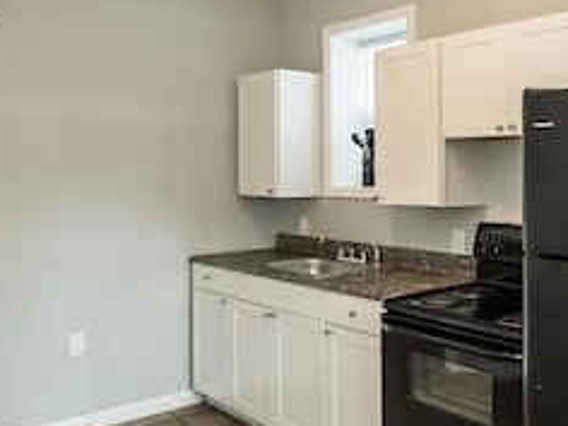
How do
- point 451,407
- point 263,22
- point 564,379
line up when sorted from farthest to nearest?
point 263,22, point 451,407, point 564,379

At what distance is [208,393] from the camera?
4191 millimetres

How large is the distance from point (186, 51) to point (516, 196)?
234 cm

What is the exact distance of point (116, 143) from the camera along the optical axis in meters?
4.07

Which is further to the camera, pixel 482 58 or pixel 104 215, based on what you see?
pixel 104 215

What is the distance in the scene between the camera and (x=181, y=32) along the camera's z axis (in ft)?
14.0

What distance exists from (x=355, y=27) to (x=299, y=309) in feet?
5.55

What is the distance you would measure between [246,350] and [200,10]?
7.05 ft

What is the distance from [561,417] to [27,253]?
9.57 ft

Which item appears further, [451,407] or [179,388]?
[179,388]

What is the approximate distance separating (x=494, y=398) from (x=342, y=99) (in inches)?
90.4

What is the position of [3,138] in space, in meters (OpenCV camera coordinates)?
(-1.44, -0.40, 3.72)

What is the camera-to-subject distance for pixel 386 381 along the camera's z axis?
2743 mm

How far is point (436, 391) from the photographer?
8.32 feet

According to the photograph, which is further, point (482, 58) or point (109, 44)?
point (109, 44)

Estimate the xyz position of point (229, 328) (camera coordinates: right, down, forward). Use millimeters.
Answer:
(-287, 661, 3937)

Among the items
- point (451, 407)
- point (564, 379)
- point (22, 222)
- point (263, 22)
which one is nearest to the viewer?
point (564, 379)

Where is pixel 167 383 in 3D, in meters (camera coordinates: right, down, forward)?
(-0.69, 1.05, 4.27)

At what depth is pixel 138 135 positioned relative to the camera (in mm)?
4142

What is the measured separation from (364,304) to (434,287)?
0.32 meters

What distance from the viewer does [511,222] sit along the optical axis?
295cm

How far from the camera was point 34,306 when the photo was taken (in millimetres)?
3846

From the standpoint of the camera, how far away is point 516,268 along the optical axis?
278 cm
